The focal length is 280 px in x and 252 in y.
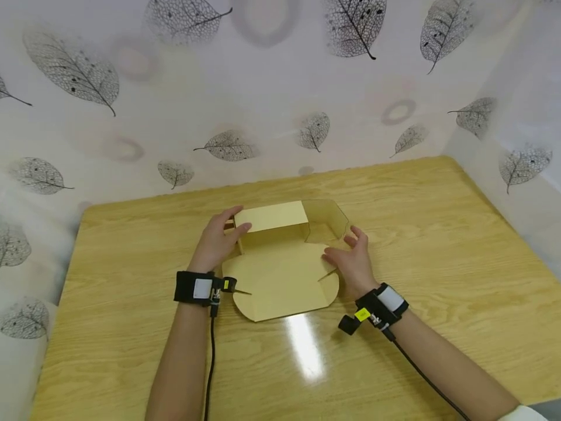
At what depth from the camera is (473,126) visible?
675 mm

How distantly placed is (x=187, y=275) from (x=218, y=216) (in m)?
0.134

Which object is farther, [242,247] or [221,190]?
[221,190]

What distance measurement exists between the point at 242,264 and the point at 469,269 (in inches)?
18.60

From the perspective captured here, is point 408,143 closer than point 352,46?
No

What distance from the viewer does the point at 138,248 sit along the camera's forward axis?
60.4 cm

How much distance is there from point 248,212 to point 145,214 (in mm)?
291

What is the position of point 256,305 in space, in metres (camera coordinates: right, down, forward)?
(-0.046, 0.203, 0.531)

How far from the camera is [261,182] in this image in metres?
0.735

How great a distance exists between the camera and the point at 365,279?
0.465 meters

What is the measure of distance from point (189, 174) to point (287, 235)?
280 millimetres

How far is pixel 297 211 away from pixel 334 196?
0.182 m

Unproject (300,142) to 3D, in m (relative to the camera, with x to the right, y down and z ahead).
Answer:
(0.044, -0.171, 0.624)

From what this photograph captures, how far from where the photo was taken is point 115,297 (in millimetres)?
536

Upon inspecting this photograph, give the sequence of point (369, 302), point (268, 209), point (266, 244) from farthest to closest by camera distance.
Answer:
1. point (266, 244)
2. point (268, 209)
3. point (369, 302)

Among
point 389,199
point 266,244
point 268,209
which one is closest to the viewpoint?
point 268,209

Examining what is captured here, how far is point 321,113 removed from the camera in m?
0.564

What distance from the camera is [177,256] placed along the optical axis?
587 mm

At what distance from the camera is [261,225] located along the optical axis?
0.538 meters

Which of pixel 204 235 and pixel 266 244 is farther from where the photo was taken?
pixel 266 244

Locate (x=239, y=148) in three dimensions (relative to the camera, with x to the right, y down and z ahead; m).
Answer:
(-0.092, -0.153, 0.612)

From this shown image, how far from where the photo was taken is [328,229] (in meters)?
0.639

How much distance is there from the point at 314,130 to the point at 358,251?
0.973 feet
